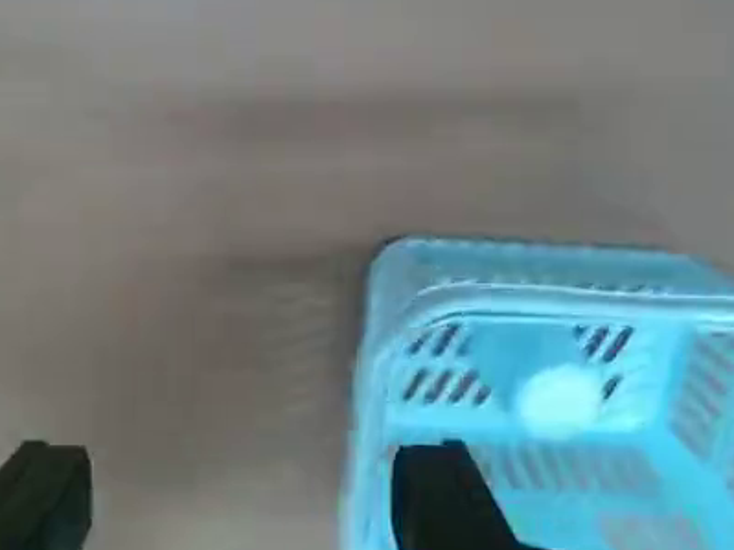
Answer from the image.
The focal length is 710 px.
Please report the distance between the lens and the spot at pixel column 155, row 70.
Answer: 17.1 in
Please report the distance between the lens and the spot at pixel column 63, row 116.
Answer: 17.2 in
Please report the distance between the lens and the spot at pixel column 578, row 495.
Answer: 20.5 in
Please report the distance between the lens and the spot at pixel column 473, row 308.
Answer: 13.8 in
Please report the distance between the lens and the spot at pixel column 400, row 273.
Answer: 17.4 in
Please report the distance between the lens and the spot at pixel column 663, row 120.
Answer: 19.3 in
